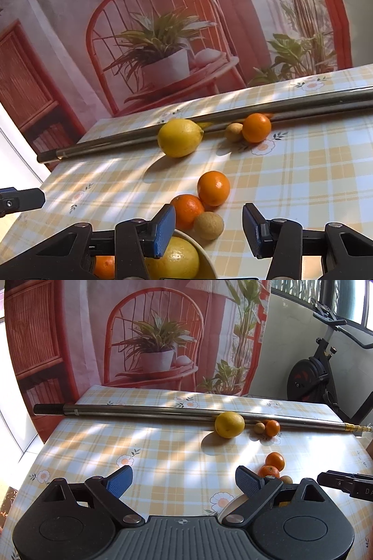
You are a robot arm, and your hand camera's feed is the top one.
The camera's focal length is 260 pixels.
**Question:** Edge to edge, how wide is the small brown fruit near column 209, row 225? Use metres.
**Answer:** 0.026 metres.

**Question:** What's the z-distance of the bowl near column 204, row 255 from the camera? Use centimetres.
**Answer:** 18.8 centimetres.

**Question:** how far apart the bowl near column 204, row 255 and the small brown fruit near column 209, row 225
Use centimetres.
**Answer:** 3.7 centimetres.

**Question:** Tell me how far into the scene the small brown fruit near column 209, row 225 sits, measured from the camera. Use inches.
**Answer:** 8.7 inches.

